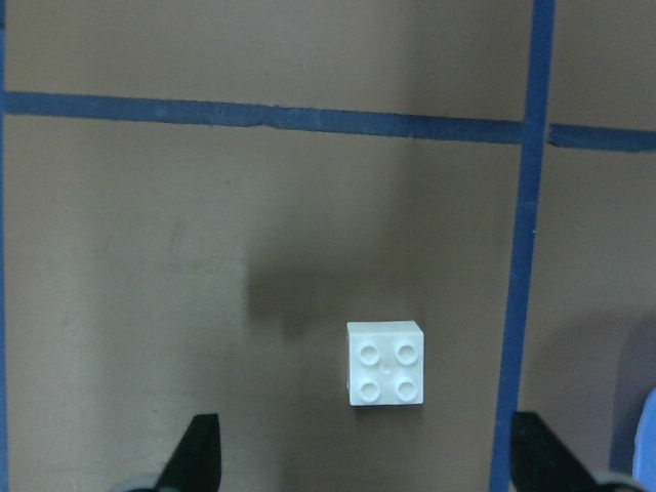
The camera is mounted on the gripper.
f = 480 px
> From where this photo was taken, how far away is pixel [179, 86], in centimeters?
~20.5 cm
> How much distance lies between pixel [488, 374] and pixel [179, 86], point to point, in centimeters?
~19.0 cm
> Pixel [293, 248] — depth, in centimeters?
~21.4 cm
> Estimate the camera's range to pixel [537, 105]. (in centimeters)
~21.0 cm
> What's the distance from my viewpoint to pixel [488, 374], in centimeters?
~22.2 cm
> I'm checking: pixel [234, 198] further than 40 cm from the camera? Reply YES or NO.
NO
